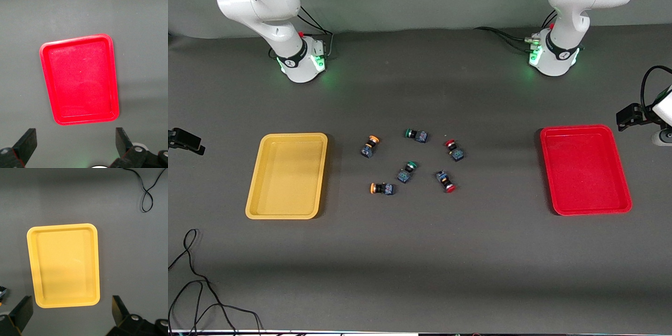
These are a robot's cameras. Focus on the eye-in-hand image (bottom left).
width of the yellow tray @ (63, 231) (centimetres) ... 26.5
